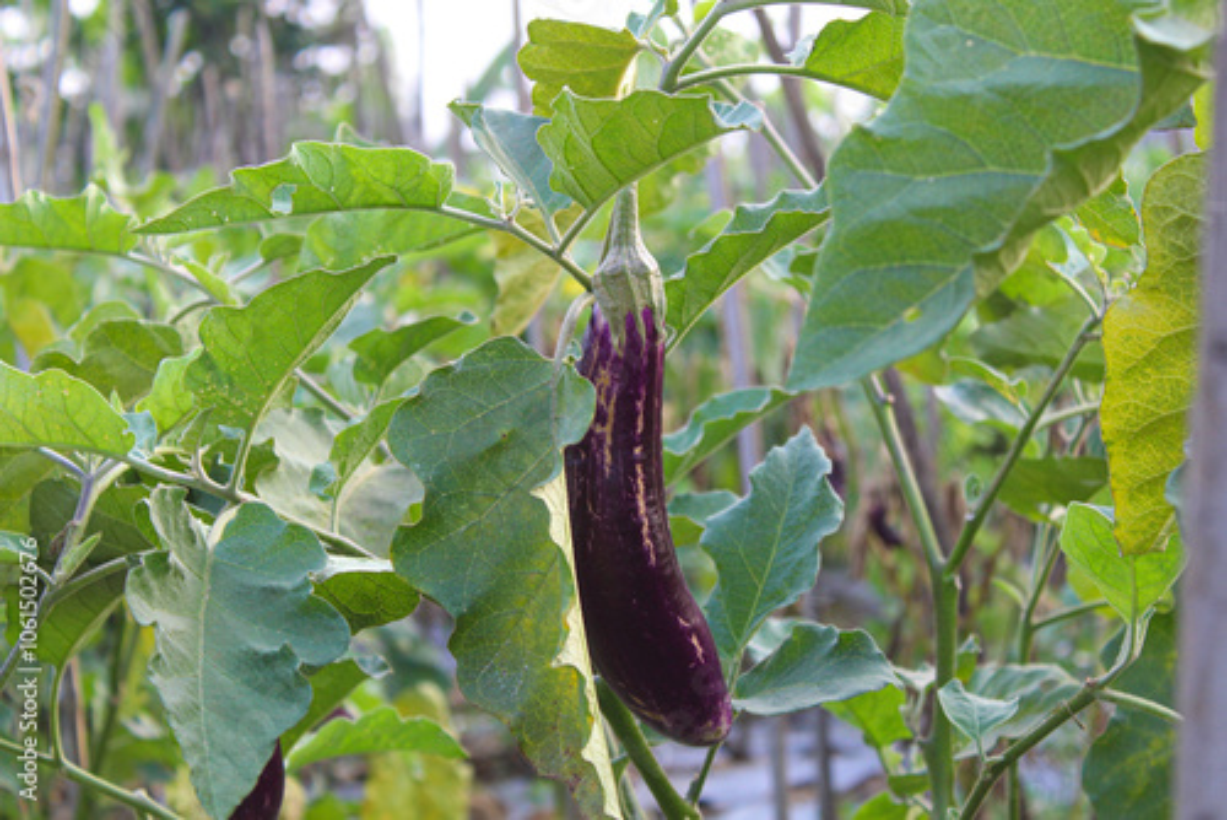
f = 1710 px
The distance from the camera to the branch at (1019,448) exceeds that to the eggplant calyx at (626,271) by 10.6 cm.
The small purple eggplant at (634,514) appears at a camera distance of 53.1 cm.
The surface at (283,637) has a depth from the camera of 50.5 cm.
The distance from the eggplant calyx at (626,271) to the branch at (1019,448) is 19.1 cm.
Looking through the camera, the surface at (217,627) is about 50.7 cm away.
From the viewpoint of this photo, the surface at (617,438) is 53.2 cm away.
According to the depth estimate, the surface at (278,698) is 49.1 cm from the camera.
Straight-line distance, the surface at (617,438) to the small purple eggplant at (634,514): 2.4 cm.
